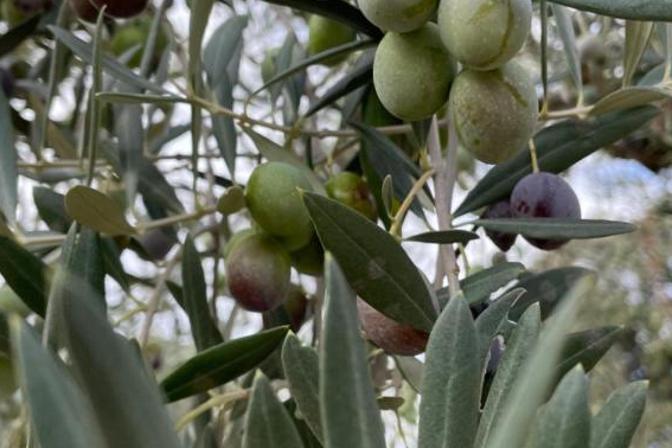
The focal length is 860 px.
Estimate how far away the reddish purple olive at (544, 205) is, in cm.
22.1
